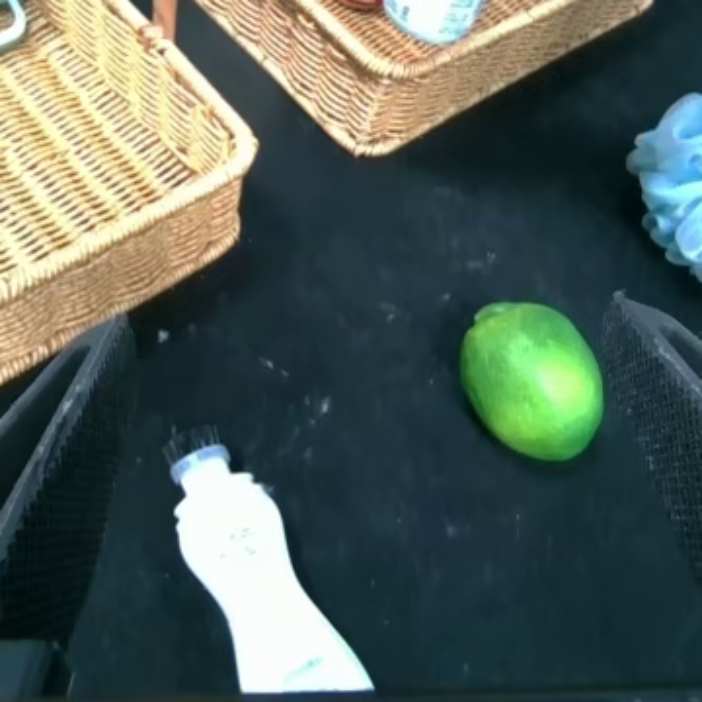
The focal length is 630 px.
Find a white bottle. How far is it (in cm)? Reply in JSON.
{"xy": [293, 654], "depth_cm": 23.5}
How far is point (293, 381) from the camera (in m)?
0.327
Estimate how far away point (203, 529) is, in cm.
25.4
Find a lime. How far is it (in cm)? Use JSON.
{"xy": [531, 377], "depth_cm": 29.2}
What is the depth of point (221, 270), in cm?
34.9
